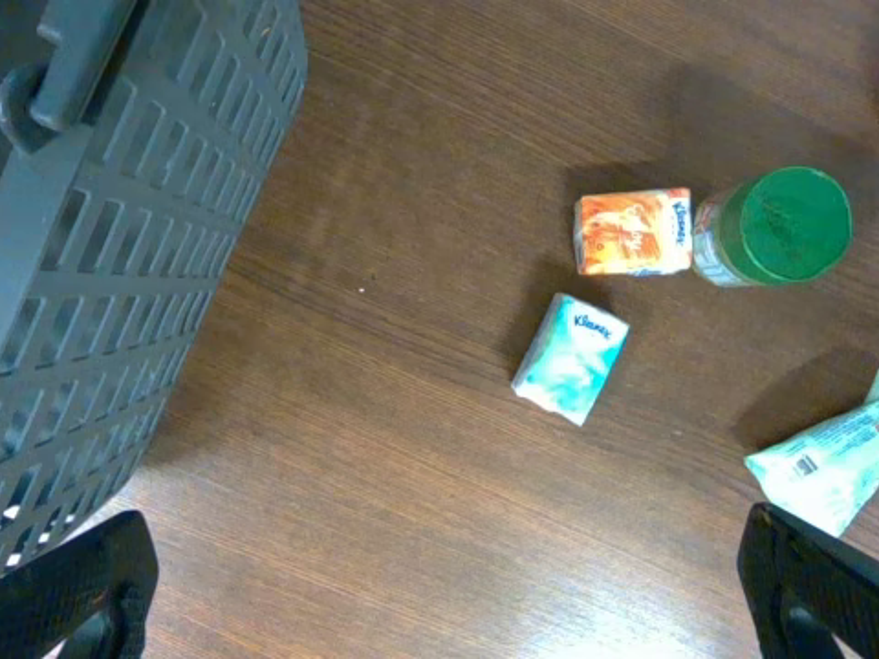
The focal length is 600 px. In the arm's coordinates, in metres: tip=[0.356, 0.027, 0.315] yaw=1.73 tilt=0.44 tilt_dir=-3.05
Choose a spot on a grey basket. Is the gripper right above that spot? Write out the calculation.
Grey basket: at (57, 341)
Where the gripper would land: (437, 372)
Error right in the image ≈ -0.136 m
Error up in the image ≈ 0.028 m
Image right, in the arm's axes = (cos(yaw), sin(yaw)) = (cos(1.73), sin(1.73)) = (-0.159, 0.987)
Image up, in the arm's axes = (-sin(yaw), cos(yaw)) = (-0.987, -0.159)
Move = error right × image right + error up × image up = -0.136 × (-0.159, 0.987) + 0.028 × (-0.987, -0.159) = (-0.006, -0.139) m
Target = tip + move = (0.356, 0.027) + (-0.006, -0.139) = (0.350, -0.112) m
Length of the move = √((-0.006)² + (-0.139)²) = 0.139 m
Lined up (within 0.02 m)? 0.139 ≥ 0.02, so no
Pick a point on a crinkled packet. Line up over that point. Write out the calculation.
Crinkled packet: at (570, 357)
Where the gripper would land: (437, 372)
Error right in the image ≈ 0.087 m
Error up in the image ≈ 0.013 m
Image right, in the arm's axes = (cos(yaw), sin(yaw)) = (cos(1.73), sin(1.73)) = (-0.159, 0.987)
Image up, in the arm's axes = (-sin(yaw), cos(yaw)) = (-0.987, -0.159)
Move = error right × image right + error up × image up = 0.087 × (-0.159, 0.987) + 0.013 × (-0.987, -0.159) = (-0.027, 0.084) m
Target = tip + move = (0.356, 0.027) + (-0.027, 0.084) = (0.329, 0.111) m
Length of the move = √((-0.027)² + 0.084²) = 0.088 m
Lined up already (within 0.02 m)? 0.088 ≥ 0.02, so no
